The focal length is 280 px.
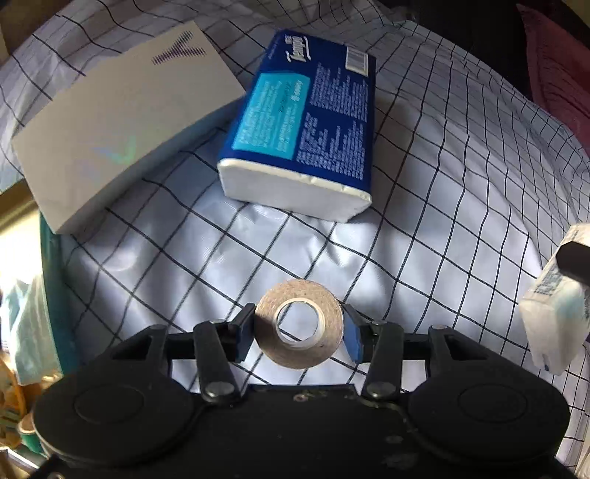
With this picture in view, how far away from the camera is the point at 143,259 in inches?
6.90

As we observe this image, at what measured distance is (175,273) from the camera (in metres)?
0.188

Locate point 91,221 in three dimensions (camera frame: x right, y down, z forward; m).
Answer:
(-0.177, -0.019, 0.181)

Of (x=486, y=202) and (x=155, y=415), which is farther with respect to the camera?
(x=486, y=202)

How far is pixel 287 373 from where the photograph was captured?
18.7 centimetres

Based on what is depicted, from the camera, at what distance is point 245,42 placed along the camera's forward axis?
0.248m

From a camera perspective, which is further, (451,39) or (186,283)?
(451,39)

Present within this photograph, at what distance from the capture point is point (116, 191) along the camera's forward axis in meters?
0.176

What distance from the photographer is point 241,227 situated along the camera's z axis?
20.6 cm

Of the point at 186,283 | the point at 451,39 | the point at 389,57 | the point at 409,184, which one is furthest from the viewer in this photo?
the point at 451,39

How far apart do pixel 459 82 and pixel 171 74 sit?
1.440 ft

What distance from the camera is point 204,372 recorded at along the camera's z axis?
0.066 metres

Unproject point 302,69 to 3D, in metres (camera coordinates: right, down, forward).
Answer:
(0.000, -0.133, 0.180)

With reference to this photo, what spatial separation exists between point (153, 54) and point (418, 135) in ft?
0.869

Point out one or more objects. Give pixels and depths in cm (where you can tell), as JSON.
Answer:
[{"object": "beige tape roll", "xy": [299, 344]}, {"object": "checked cloth", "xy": [442, 206], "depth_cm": 23.8}, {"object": "blue Tempo tissue pack", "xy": [305, 136], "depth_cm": 16.5}, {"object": "dark red fabric", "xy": [560, 66]}]

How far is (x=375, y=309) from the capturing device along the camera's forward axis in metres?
0.204

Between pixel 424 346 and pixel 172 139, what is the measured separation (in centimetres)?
19.8

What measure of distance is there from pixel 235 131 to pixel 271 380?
0.571ft
